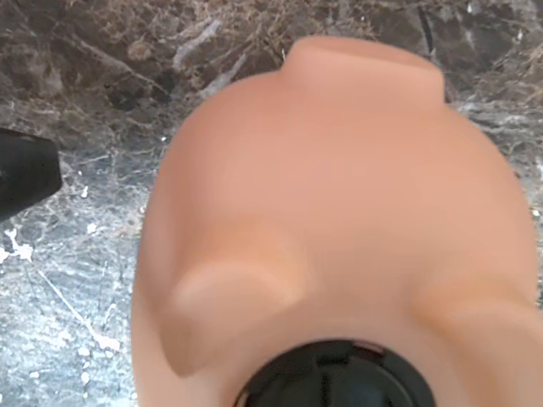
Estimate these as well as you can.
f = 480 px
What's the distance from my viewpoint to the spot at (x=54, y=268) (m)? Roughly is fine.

0.19

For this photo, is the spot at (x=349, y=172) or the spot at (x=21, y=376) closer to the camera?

spot at (x=349, y=172)

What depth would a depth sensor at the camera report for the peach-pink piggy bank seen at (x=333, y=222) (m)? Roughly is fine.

0.09

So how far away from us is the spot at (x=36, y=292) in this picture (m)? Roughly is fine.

0.20

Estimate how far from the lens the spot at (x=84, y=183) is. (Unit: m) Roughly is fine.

0.19

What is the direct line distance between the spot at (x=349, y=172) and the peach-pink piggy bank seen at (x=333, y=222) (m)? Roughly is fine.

0.01

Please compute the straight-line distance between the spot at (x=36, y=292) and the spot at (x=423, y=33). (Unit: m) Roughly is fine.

0.18

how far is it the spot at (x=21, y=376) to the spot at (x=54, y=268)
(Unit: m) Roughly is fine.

0.05

